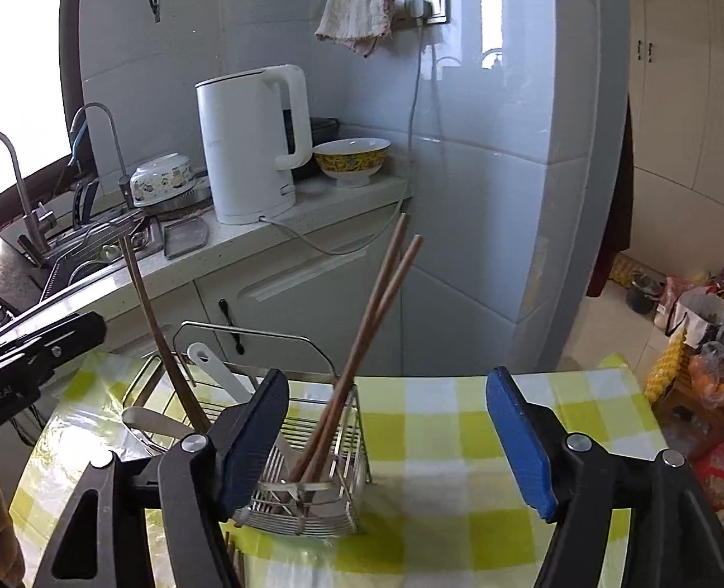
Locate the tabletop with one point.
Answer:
[443, 478]

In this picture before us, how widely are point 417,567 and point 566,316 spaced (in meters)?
0.685

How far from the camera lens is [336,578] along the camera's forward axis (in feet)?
0.695

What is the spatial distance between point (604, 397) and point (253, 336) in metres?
0.596

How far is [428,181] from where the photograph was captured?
64.0 cm

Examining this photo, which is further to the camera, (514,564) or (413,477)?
(413,477)

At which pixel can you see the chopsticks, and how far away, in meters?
[371, 328], 0.192 meters

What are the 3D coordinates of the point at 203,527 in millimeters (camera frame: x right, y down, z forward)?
(-32, 45, 50)

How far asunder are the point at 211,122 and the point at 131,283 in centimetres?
27.5

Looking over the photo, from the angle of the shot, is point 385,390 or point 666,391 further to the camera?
point 666,391

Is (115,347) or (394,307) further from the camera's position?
(394,307)

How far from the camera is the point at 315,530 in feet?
0.735

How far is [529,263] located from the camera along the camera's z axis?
52.7 centimetres

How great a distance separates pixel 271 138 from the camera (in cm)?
50.1

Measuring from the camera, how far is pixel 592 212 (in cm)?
56.3

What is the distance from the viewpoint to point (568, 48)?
0.337 meters

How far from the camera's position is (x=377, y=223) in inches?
27.92

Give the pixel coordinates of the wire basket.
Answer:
[320,501]

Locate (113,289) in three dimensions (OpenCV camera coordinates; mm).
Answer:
(-375, -5, 421)

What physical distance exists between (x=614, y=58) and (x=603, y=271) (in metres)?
0.542
